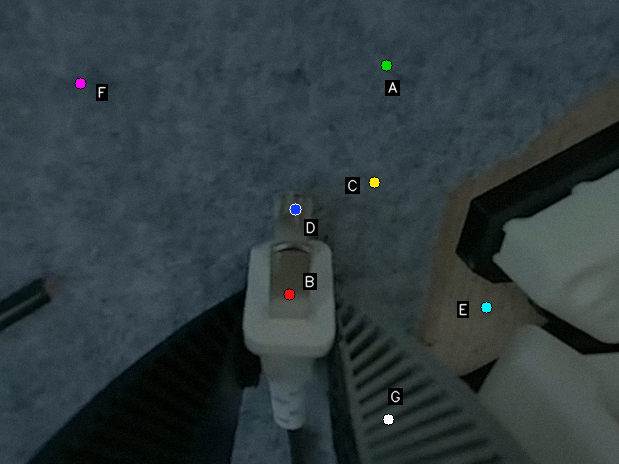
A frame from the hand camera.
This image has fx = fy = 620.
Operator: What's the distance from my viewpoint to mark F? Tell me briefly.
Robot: It's about 0.087 m away.
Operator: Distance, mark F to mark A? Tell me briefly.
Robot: About 0.046 m.
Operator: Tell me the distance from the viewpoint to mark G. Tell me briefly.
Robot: Looks like 0.094 m.
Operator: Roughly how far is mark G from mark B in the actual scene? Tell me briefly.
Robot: 0.028 m
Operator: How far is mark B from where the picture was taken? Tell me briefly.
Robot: 0.111 m, roughly.
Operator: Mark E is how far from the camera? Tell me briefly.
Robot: Maybe 0.139 m.
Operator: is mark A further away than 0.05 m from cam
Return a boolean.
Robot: True
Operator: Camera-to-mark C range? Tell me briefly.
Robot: Around 0.110 m.
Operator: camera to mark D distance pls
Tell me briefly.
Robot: Mark D sits about 0.105 m away.
